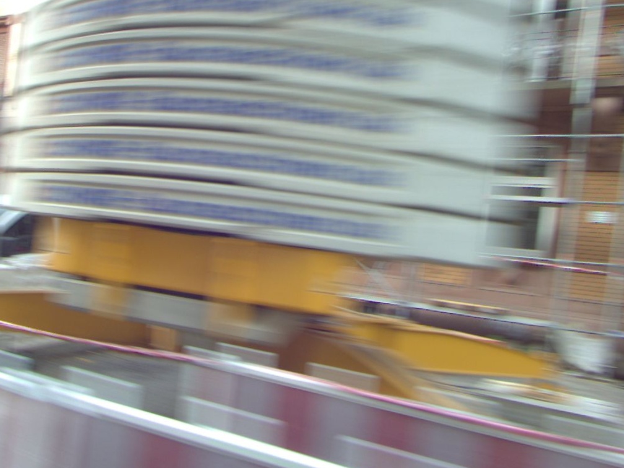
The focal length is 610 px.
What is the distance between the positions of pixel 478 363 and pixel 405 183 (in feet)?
11.9

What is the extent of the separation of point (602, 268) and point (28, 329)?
998 centimetres

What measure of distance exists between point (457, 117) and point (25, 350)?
5.38m

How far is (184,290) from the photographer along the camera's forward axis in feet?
11.4

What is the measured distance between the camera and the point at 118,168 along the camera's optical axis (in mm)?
3420

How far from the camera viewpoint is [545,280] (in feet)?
39.0

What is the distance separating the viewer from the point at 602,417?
249 inches

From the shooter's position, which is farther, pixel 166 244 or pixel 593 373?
pixel 593 373

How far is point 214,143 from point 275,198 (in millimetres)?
446

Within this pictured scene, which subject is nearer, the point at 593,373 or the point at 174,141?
the point at 174,141

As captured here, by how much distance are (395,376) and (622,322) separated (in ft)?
30.2

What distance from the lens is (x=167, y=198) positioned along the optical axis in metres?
3.34

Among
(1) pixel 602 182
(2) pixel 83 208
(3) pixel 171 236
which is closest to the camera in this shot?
(2) pixel 83 208

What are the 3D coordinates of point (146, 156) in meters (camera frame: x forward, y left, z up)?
(3.39, 0.94, 0.43)

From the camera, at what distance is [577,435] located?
6.27 meters

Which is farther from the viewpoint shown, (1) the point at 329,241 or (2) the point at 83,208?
(2) the point at 83,208

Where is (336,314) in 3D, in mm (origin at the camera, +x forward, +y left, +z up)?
(3381, -126, -423)

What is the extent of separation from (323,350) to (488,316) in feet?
24.6

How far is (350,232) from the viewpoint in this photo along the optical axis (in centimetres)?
332

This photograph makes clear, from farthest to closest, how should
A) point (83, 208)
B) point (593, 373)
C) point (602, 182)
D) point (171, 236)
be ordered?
1. point (602, 182)
2. point (593, 373)
3. point (171, 236)
4. point (83, 208)

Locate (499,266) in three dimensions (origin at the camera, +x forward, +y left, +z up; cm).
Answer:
(364, -103, -18)

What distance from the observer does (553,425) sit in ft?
20.9

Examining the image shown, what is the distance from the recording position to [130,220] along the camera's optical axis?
133 inches
